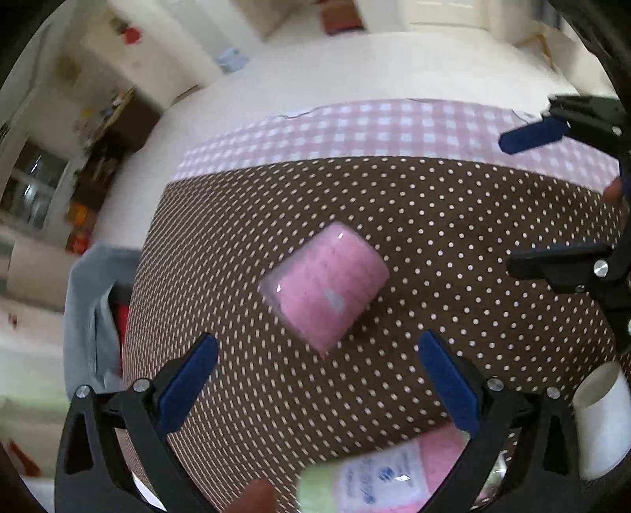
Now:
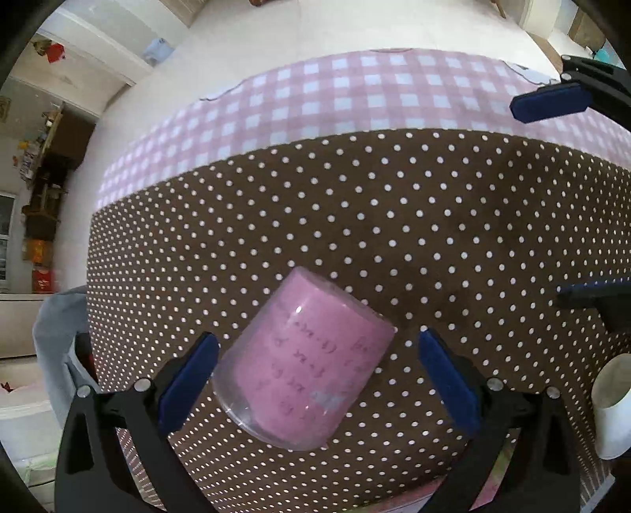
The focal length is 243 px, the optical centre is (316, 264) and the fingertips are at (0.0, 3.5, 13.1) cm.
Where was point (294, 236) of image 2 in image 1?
[335, 217]
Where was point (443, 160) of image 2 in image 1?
[444, 180]
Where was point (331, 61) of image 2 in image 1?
[379, 104]
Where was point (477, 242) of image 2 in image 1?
[461, 237]
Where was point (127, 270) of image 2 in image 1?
[191, 231]
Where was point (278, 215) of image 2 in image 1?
[327, 201]
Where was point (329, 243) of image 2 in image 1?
[358, 224]
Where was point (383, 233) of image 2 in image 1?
[395, 222]
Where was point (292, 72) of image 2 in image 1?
[351, 108]
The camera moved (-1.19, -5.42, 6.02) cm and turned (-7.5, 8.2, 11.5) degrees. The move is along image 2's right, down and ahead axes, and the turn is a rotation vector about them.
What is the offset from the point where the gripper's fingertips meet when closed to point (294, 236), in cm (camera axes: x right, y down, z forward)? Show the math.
Same point in image 1: (335, 217)
Lens distortion: small
With the camera's turn undone = (335, 217) rotated by (7.5, -8.2, -11.5) degrees = (287, 184)
Parallax in y = 184 - 236 = -52 px
Pixels from centre = 184 - 264 = -80 px
Depth = (focal length * move down - pixels from centre * move ahead) / parallax = (243 * (-5.42) - (-80) * 6.02) / (-52) = (-1317.06 - (-481.6)) / (-52) = -835.46 / (-52) = 16.1 cm
Right of the camera = (x - centre x) * depth / focal length = (294 - 316) * 16.1 / 243 = -1.5 cm
Down from the camera = (y - centre y) * depth / focal length = (236 - 264) * 16.1 / 243 = -1.9 cm
From the fingertips = (right, down, depth) - fingertips = (-1.5, -1.9, 16.1) - (0.0, 3.5, 13.1) = (-1.5, -5.4, 3.0) cm
Would the fingertips close on that exact spot? no
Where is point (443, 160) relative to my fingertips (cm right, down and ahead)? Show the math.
Same point in image 1: (444, 180)
Lens distortion: large, but it has little effect on this depth
With the camera's turn undone = (444, 180) rotated by (7.5, -8.2, -11.5) degrees = (387, 128)
Parallax in x = 387 - 443 = -56 px
Pixels from centre = 387 - 316 = 71 px
Depth = (focal length * move right - pixels from centre * move ahead) / parallax = (243 * (-1.19) - 71 * 6.02) / (-56) = (-289.17 - 427.42) / (-56) = -716.59 / (-56) = 12.8 cm
Right of the camera ≈ 8.0 cm
Down from the camera ≈ -6.6 cm
From the fingertips = (right, down, depth) - fingertips = (8.0, -6.6, 12.8) - (0.0, 3.5, 13.1) = (8.0, -10.1, -0.3) cm
Would the fingertips close on that exact spot? no
